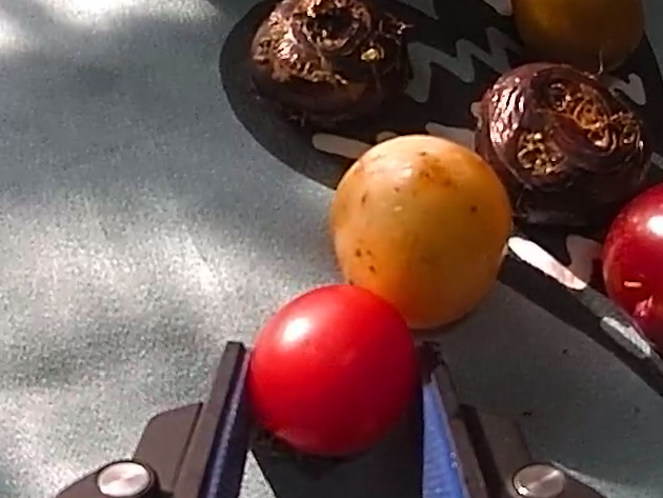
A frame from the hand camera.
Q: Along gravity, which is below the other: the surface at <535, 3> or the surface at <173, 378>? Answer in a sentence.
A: It's the surface at <173, 378>.
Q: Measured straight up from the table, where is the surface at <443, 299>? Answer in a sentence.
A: It's 1.8 cm up.
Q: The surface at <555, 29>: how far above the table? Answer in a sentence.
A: It's 1.8 cm up.
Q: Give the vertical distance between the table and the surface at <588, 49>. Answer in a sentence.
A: It's 1.5 cm up.
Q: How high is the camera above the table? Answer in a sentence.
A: The camera is at 12.7 cm.
